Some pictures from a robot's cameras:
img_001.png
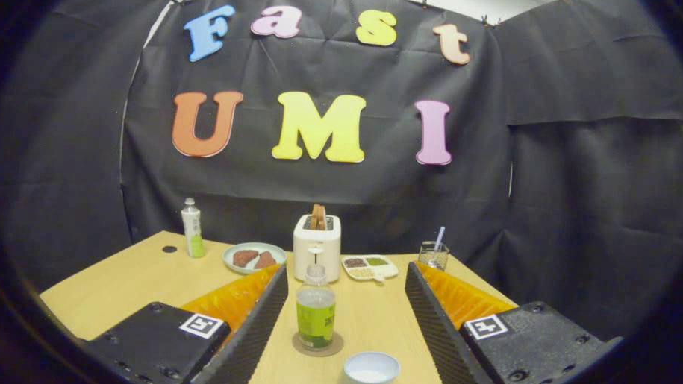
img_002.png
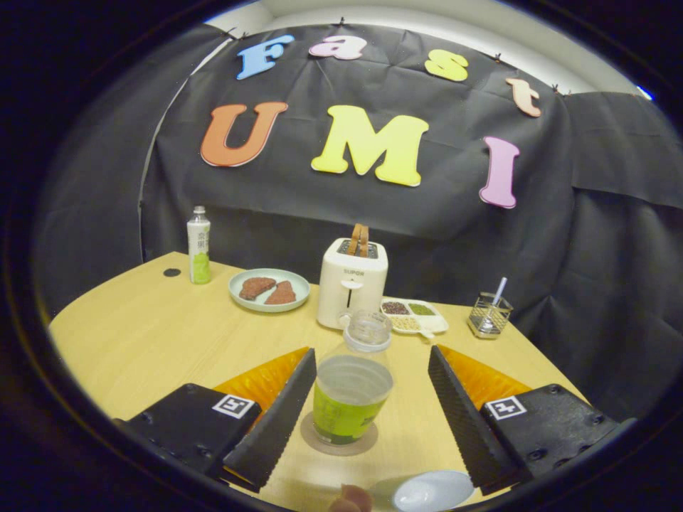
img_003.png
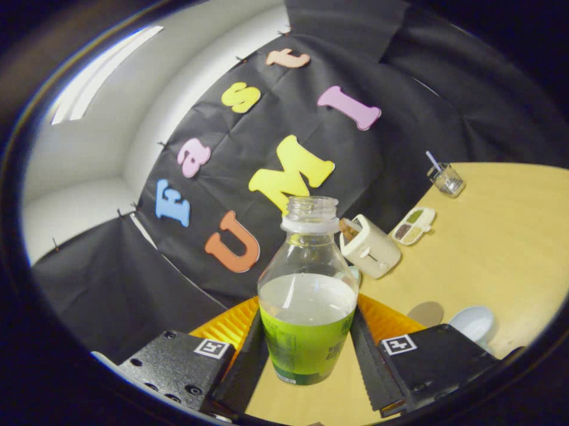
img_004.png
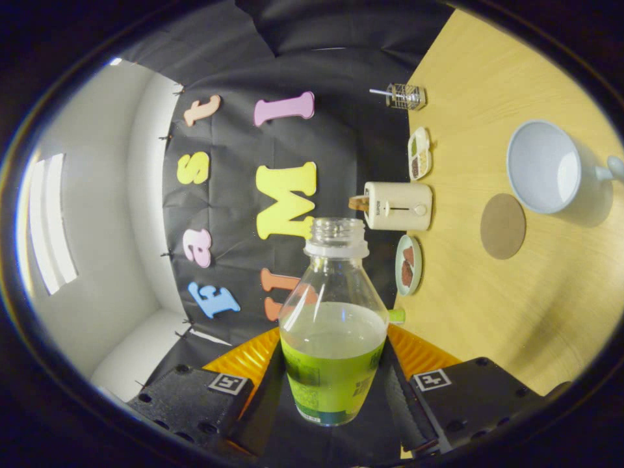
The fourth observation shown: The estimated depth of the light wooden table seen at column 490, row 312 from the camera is 8 inches.
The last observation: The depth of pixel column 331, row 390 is 3 inches.
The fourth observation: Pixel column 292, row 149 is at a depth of 30 inches.
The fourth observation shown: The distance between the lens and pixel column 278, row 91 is 27 inches.
